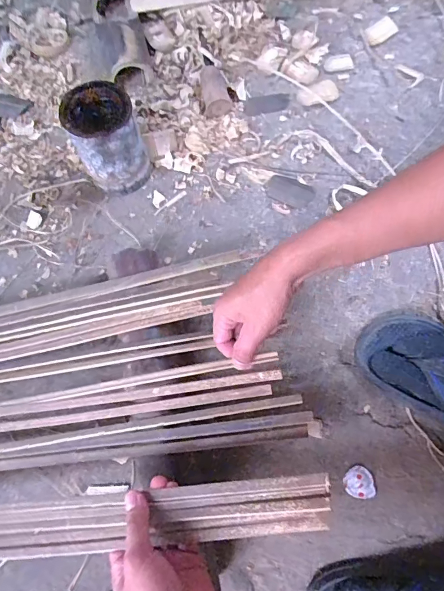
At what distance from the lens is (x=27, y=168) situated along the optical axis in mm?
686

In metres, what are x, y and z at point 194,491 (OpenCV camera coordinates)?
(-0.027, 0.192, 0.399)

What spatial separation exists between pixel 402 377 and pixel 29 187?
64.0cm

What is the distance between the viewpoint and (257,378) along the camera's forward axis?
45.4 cm

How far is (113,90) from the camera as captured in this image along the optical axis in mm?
560

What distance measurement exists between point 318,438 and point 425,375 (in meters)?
0.157

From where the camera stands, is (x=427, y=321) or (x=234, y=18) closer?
(x=427, y=321)

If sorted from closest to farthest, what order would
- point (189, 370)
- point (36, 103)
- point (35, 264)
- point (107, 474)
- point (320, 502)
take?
point (320, 502), point (189, 370), point (107, 474), point (35, 264), point (36, 103)

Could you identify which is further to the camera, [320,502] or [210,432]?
[210,432]

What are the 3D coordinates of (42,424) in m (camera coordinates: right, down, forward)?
(-0.221, 0.159, 0.504)

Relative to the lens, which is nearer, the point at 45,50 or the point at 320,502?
the point at 320,502

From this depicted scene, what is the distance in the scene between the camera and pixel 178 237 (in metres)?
0.639

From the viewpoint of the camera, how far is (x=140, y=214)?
0.653 m

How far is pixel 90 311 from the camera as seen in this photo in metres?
0.533

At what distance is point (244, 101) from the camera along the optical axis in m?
0.720

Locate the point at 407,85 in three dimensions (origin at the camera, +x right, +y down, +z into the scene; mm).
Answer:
(321, -363, 708)

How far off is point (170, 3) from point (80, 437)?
774 millimetres

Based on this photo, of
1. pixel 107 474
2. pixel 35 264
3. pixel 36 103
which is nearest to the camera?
pixel 107 474

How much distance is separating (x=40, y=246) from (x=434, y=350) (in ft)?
1.945

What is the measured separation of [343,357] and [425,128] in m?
0.415

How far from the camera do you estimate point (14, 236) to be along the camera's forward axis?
65.7 cm

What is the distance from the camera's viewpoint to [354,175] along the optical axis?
0.652 meters

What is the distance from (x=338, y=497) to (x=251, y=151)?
1.738 ft
